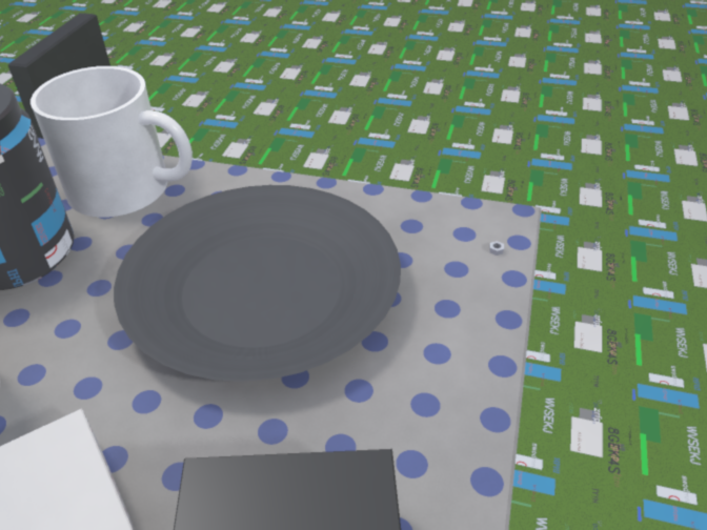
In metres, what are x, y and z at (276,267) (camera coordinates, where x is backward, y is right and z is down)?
(-0.482, -0.056, 0.002)

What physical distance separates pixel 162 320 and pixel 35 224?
0.115 metres

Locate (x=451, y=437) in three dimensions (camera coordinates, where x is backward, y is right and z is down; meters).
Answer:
(-0.380, 0.055, 0.098)

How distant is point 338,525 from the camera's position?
285 mm

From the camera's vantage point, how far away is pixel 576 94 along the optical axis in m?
2.594

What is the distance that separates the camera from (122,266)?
0.458 meters

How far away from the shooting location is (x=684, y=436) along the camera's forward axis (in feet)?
4.820

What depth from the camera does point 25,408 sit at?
39.8 cm

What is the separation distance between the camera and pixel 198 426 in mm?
388

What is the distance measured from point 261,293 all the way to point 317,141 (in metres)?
1.973

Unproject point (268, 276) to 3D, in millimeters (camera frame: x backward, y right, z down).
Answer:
(-476, -60, 8)

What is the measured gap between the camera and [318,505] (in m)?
0.291

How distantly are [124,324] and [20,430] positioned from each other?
3.32 inches

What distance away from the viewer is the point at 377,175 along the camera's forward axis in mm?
2219

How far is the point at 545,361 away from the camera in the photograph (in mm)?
1628
